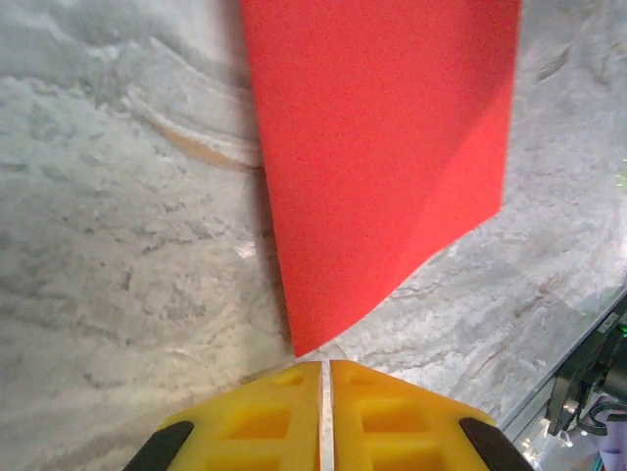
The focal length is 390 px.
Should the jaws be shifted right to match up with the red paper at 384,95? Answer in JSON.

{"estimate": true}

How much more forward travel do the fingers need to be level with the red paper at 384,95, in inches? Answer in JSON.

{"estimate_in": 0.6}

